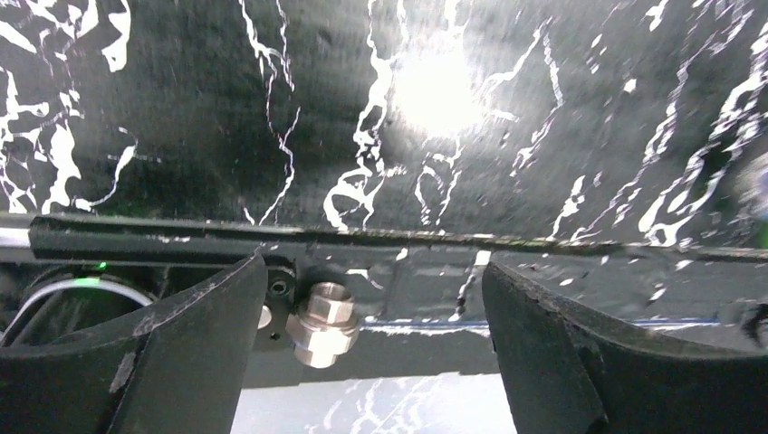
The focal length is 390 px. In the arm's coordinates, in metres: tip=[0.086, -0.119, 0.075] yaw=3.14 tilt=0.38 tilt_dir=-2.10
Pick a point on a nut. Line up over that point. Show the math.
Nut: pixel (331, 300)
Where the gripper would land: (348, 192)
Gap right in the image ≈ -0.013 m
Gap up in the image ≈ -0.058 m
Image right, in the arm's axes = (cos(yaw), sin(yaw)) = (cos(3.14), sin(3.14)) = (-1.000, 0.002)
Image up, in the arm's axes = (-sin(yaw), cos(yaw)) = (-0.002, -1.000)
Move = gap right · image right + gap up · image up = -0.013 · (-1.000, 0.002) + (-0.058) · (-0.002, -1.000) = (0.013, 0.058) m
Goal = tip + move = (0.086, -0.119) + (0.013, 0.058) = (0.099, -0.061) m
Distance to move = √(0.013² + 0.058²) = 0.059 m
Lined up before moving (within 0.02 m)? 0.059 ≥ 0.02, so no
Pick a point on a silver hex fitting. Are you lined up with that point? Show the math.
Silver hex fitting: pixel (323, 323)
Where the gripper would land: (348, 192)
Gap right in the image ≈ -0.019 m
Gap up in the image ≈ -0.067 m
Image right, in the arm's axes = (cos(yaw), sin(yaw)) = (cos(3.14), sin(3.14)) = (-1.000, 0.002)
Image up, in the arm's axes = (-sin(yaw), cos(yaw)) = (-0.002, -1.000)
Move = gap right · image right + gap up · image up = -0.019 · (-1.000, 0.002) + (-0.067) · (-0.002, -1.000) = (0.019, 0.067) m
Goal = tip + move = (0.086, -0.119) + (0.019, 0.067) = (0.105, -0.052) m
Distance to move = √(0.019² + 0.067²) = 0.070 m
Lined up (within 0.02 m)? 0.070 ≥ 0.02, so no
